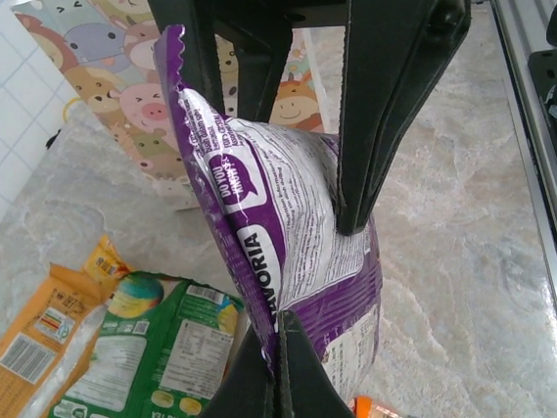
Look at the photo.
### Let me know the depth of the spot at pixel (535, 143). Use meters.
0.406 meters

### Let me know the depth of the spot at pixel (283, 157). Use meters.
0.093 meters

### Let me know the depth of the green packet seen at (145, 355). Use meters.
0.323 meters

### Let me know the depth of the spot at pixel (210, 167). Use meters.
0.075 meters

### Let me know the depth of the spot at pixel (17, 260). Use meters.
0.518 meters

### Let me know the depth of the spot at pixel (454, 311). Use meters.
0.333 meters

